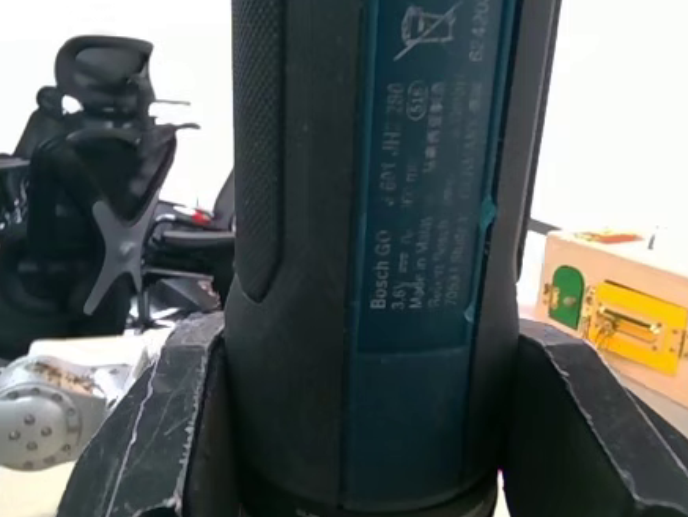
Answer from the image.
| depth reading for the spot at 498,338 (inches) | 3 |
| the spot at 646,311 to the spot at 233,396 depth separation (inches) | 23 |
| the spot at 559,407 camera distance (inches) | 3 |
| the spot at 213,350 / the spot at 646,311 distance (inches) | 26 |
